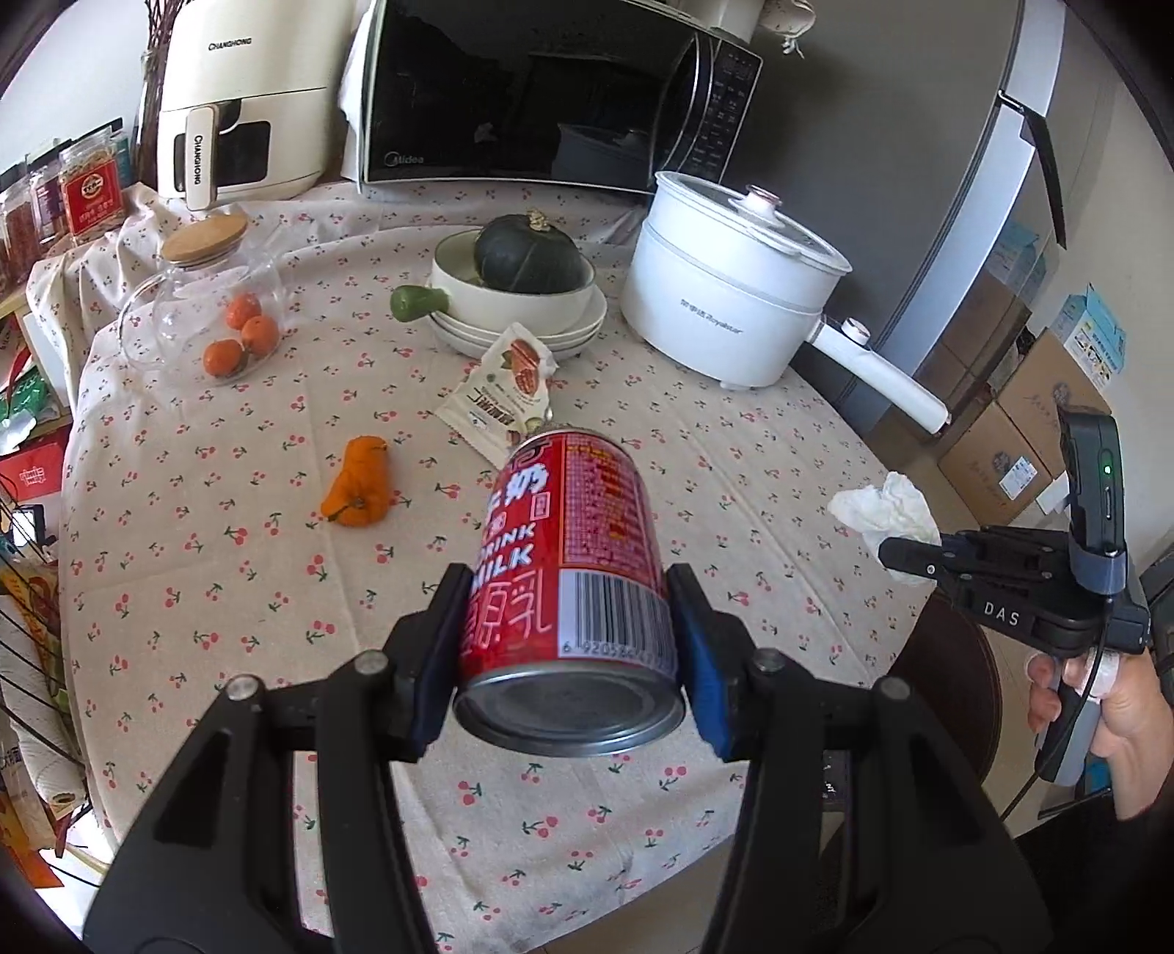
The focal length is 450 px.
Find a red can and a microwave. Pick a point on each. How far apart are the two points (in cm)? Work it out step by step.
Red can: pixel (569, 650), depth: about 7.7 cm
Microwave: pixel (605, 94), depth: about 37.1 cm
Difference across the image: about 43.7 cm
Depth difference = 37.1 - 7.7 = 29.4 cm
Straight-line distance = sqrt(difference across the image^2 + depth difference^2) = sqrt(43.7^2 + 29.4^2) = 52.7 cm
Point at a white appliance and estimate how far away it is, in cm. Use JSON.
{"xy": [727, 286], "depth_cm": 37.6}
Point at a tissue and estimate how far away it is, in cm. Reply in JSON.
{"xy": [890, 511], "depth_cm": 21.2}
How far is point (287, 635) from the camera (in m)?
0.21
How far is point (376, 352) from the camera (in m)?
0.37
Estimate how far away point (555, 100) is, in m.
0.36
